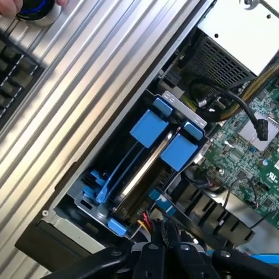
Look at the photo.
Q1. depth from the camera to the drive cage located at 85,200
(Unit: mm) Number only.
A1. 215

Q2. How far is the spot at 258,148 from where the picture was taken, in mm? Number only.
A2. 319

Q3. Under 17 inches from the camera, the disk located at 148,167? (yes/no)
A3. Yes.

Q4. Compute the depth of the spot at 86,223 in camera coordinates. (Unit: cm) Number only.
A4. 19.5

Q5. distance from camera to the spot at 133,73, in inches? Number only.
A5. 13.7

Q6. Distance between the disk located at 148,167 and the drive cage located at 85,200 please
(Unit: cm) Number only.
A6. 6.8

